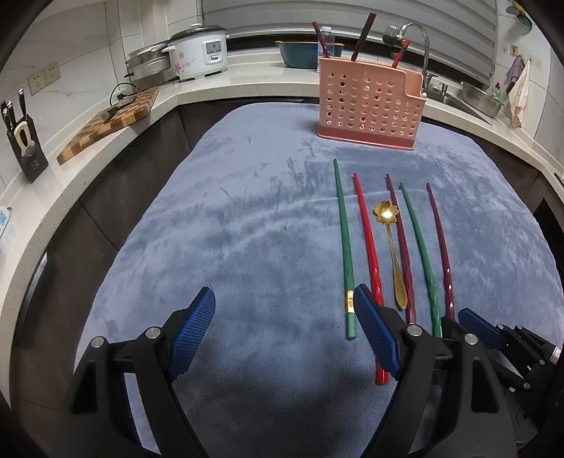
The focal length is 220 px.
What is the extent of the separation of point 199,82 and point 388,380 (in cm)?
86.0

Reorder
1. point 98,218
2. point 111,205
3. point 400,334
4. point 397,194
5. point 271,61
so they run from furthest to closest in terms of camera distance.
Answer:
point 271,61
point 111,205
point 98,218
point 397,194
point 400,334

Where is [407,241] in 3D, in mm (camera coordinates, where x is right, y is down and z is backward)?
(128, 14, -196)

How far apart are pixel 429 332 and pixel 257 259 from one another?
166mm

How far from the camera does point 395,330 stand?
0.073m

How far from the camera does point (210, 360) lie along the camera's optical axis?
13.2 cm

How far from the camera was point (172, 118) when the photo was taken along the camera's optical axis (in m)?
0.534

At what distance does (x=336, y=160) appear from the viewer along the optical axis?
290 mm

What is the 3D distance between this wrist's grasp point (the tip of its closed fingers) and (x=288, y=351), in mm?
54

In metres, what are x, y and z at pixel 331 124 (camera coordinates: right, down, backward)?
(0.082, -0.176, -0.329)

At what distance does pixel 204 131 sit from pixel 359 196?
22.85 inches

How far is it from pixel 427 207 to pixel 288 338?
0.221m

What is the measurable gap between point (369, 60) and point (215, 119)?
2.683 ft

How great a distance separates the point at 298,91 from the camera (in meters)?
0.485

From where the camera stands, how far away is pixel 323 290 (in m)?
0.168

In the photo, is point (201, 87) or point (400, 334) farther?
point (201, 87)

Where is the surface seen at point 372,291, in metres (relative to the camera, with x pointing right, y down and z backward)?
(0.076, 0.052, -0.166)

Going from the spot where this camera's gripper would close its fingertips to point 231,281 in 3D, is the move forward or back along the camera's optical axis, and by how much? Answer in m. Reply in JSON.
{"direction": "forward", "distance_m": 0.044}

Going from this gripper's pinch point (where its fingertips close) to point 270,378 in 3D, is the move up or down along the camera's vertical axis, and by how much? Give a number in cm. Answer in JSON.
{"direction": "down", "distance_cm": 7.0}

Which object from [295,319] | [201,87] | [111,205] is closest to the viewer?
[295,319]

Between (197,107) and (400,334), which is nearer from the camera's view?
(400,334)

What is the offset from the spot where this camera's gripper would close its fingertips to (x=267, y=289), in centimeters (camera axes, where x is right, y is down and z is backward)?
(-1.2, 1.4, -4.0)

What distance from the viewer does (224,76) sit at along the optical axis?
616 millimetres

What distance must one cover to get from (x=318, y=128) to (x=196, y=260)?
29.5 centimetres

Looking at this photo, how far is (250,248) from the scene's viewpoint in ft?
0.647

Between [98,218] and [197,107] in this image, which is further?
[197,107]

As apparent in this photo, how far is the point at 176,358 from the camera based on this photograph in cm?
6.5
